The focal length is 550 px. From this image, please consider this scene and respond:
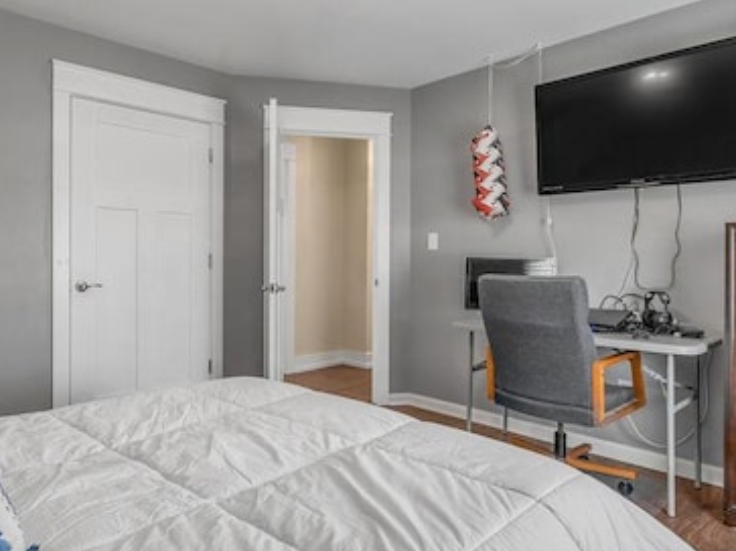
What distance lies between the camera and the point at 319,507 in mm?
1099

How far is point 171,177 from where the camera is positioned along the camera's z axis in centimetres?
335

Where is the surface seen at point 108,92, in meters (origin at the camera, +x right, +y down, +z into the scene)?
(-1.50, -1.05, 3.03)

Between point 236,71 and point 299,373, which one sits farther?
point 299,373

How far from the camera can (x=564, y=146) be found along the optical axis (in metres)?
3.15

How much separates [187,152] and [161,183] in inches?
10.7

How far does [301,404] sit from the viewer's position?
178cm

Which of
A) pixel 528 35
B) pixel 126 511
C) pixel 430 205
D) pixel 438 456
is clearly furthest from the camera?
pixel 430 205

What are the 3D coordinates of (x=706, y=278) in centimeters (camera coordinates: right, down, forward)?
(167, 1, 287)

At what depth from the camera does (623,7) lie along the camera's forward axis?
9.39 ft

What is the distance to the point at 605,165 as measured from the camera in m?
3.00

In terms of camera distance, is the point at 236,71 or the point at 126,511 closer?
the point at 126,511

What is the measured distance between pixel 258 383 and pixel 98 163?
6.09 ft

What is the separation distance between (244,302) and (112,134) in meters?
1.36

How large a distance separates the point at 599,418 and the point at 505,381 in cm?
41

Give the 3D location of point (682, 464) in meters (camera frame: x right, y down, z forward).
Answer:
(1.61, 0.98, 2.98)

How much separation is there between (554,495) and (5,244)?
278 cm

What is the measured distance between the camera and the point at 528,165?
3480mm

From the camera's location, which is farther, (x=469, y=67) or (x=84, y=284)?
(x=469, y=67)

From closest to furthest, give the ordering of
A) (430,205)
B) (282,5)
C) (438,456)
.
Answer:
1. (438,456)
2. (282,5)
3. (430,205)

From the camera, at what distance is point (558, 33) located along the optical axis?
125 inches

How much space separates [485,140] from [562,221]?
0.68 metres

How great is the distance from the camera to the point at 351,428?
156cm
